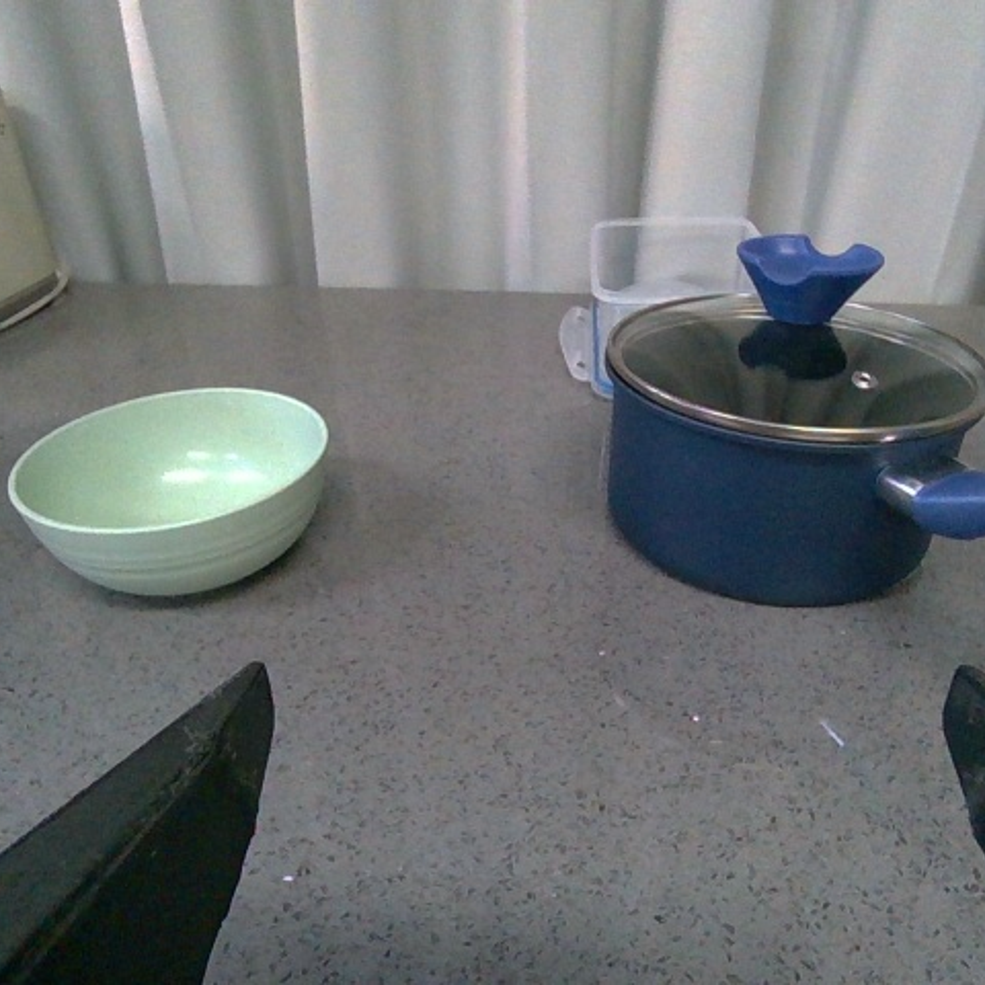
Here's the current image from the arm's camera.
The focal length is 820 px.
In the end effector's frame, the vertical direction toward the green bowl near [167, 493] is down.
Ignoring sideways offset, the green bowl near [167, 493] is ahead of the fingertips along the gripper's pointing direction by 29.1 cm.
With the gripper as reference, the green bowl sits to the left.
